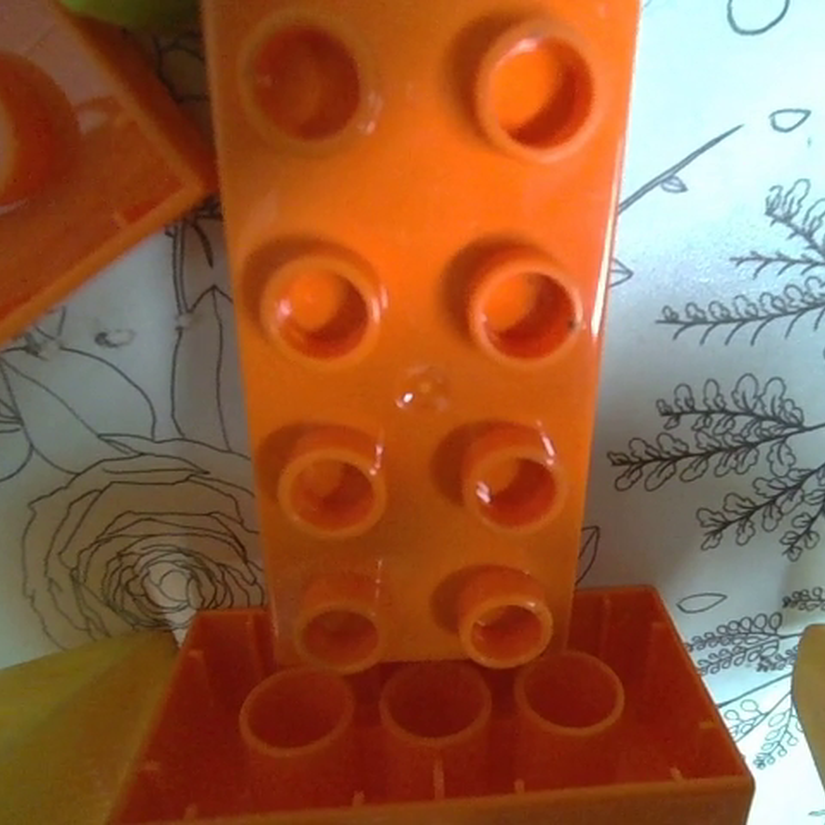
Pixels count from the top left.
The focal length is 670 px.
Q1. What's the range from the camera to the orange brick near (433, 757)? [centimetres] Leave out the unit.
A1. 7.1

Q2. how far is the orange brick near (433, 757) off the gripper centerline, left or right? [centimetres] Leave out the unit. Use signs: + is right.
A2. -0.6

